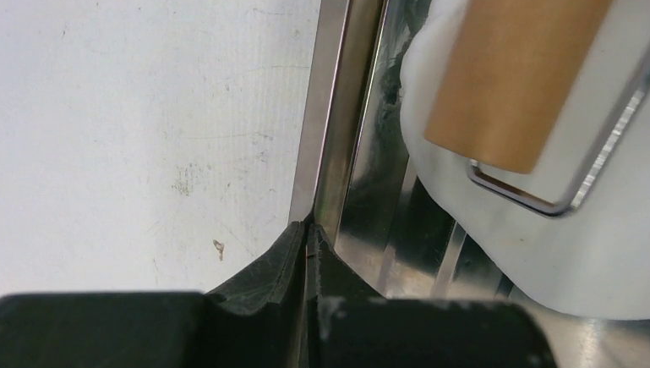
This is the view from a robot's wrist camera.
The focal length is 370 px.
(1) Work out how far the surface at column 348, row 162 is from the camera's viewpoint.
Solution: Roughly 14.6 centimetres.
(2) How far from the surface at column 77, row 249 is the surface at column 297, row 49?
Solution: Close to 20.7 centimetres.
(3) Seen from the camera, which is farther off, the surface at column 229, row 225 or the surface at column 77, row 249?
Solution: It's the surface at column 77, row 249.
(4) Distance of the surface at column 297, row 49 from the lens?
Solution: Roughly 14.2 centimetres from the viewpoint.
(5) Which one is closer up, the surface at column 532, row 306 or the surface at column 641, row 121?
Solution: Should be the surface at column 641, row 121.
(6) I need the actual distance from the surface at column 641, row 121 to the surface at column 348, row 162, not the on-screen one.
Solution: They're about 8.9 centimetres apart.
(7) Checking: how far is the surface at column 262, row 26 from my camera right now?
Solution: Approximately 14.6 centimetres.
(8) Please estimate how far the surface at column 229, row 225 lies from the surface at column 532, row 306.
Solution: 13.4 centimetres
